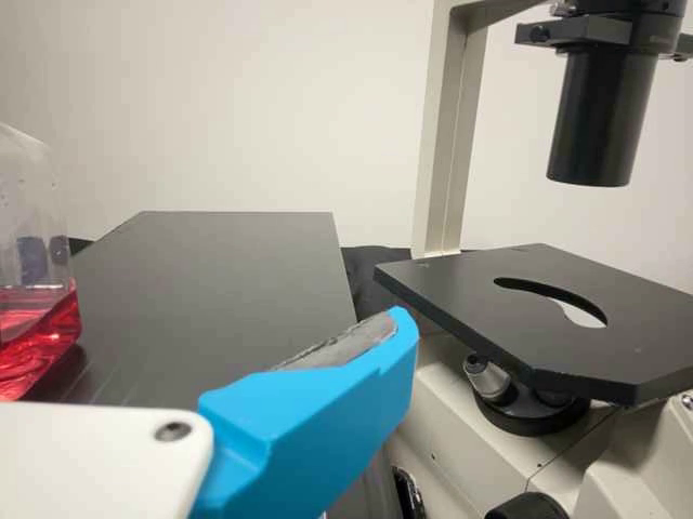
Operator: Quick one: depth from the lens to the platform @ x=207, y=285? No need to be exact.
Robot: around 39 centimeters
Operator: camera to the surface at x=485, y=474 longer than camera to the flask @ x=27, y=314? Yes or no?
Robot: yes
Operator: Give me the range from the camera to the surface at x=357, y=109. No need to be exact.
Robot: around 92 centimeters
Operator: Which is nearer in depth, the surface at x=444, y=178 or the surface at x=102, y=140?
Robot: the surface at x=444, y=178
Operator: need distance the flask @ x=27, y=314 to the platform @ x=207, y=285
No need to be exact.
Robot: around 15 centimeters
